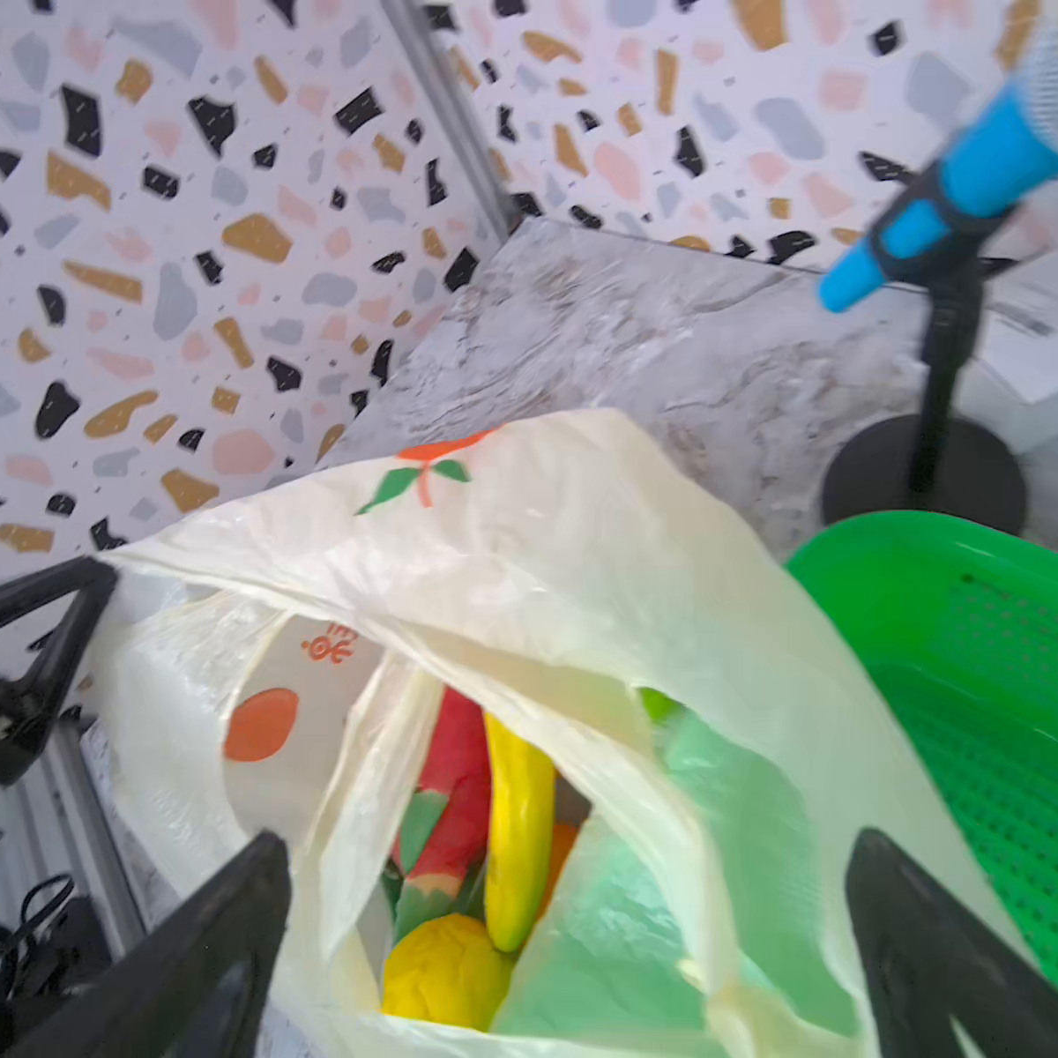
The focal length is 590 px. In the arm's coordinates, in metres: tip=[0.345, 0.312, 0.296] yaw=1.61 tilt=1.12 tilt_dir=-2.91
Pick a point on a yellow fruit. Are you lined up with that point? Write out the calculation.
Yellow fruit: pixel (443, 972)
Going straight down, the gripper lands at: (760, 932)
Offset right in the image: about -0.133 m
Offset up in the image: about -0.014 m
Image right, in the arm's axes = (cos(yaw), sin(yaw)) = (cos(1.61), sin(1.61)) = (-0.039, 0.999)
Image up, in the arm's axes = (-sin(yaw), cos(yaw)) = (-0.999, -0.039)
Move = offset right * image right + offset up * image up = -0.133 * (-0.039, 0.999) + (-0.014) * (-0.999, -0.039) = (0.019, -0.132) m
Goal = tip + move = (0.345, 0.312) + (0.019, -0.132) = (0.364, 0.180) m
Distance to move = sqrt(0.019^2 + (-0.132)^2) = 0.133 m
Lined up (within 0.02 m)? 0.133 >= 0.02, so no
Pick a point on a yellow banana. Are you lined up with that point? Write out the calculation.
Yellow banana: pixel (520, 817)
Going straight down, the gripper lands at: (760, 932)
Offset right in the image: about -0.090 m
Offset up in the image: about 0.042 m
Image right, in the arm's axes = (cos(yaw), sin(yaw)) = (cos(1.61), sin(1.61)) = (-0.039, 0.999)
Image up, in the arm's axes = (-sin(yaw), cos(yaw)) = (-0.999, -0.039)
Move = offset right * image right + offset up * image up = -0.090 * (-0.039, 0.999) + 0.042 * (-0.999, -0.039) = (-0.038, -0.092) m
Goal = tip + move = (0.345, 0.312) + (-0.038, -0.092) = (0.307, 0.220) m
Distance to move = sqrt((-0.038)^2 + (-0.092)^2) = 0.100 m
Lined up (within 0.02 m)? 0.100 >= 0.02, so no
